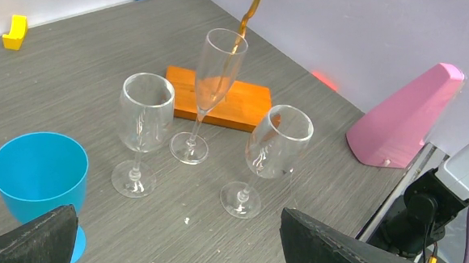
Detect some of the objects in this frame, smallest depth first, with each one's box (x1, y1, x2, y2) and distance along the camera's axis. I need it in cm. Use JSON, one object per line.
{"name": "clear wine glass", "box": [220, 105, 314, 219], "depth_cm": 41.9}
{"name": "clear wine glass", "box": [112, 73, 175, 198], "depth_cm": 42.5}
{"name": "clear wine glass", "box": [170, 28, 247, 165], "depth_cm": 45.7}
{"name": "yellow toy block", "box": [2, 15, 27, 50], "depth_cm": 63.9}
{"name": "wooden block", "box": [166, 66, 272, 132], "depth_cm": 66.5}

